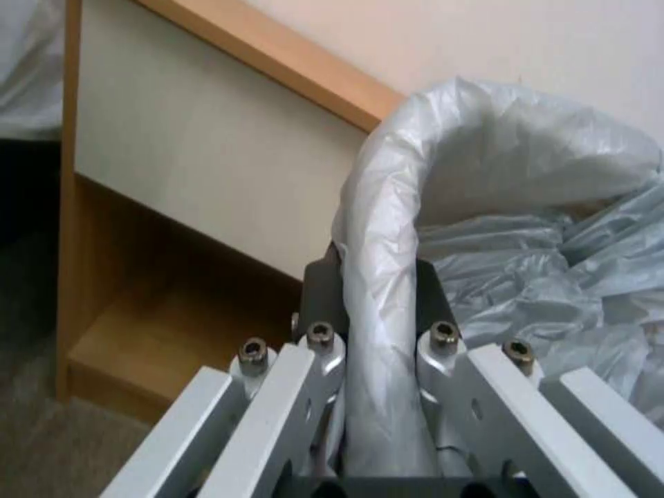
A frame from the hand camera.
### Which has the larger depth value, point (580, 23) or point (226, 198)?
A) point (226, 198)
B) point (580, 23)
B) point (580, 23)

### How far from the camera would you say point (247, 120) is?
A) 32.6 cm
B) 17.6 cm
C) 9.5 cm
A) 32.6 cm

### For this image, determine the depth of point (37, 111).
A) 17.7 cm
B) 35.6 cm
B) 35.6 cm

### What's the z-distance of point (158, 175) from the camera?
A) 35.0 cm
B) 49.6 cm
A) 35.0 cm

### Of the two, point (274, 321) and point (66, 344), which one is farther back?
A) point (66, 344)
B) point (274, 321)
B) point (274, 321)

